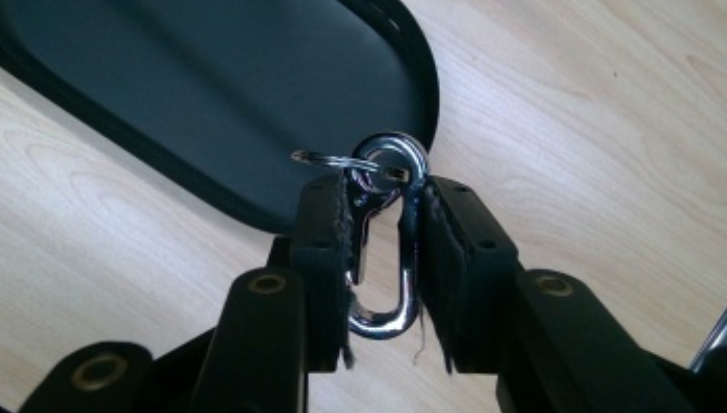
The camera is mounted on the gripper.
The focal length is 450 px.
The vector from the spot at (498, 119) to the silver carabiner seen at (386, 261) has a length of 11.4 centimetres.
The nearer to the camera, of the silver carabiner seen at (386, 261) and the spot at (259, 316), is the spot at (259, 316).
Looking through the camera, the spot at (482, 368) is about 8.2 centimetres away.
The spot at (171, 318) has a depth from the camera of 27.2 centimetres.
